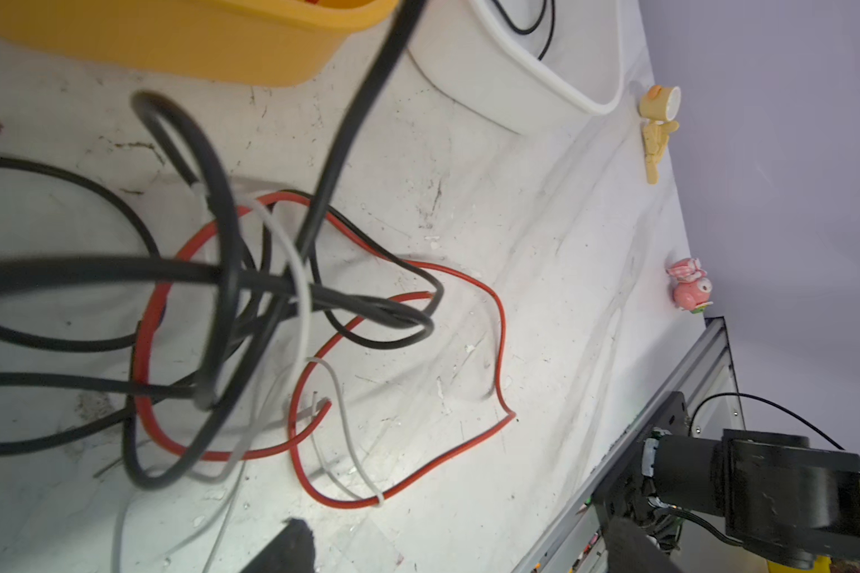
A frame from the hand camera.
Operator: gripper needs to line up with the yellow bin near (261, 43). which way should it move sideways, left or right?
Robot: Left.
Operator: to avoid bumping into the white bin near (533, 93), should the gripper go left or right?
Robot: Left.
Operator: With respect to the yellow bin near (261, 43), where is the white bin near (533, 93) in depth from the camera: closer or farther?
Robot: Farther.
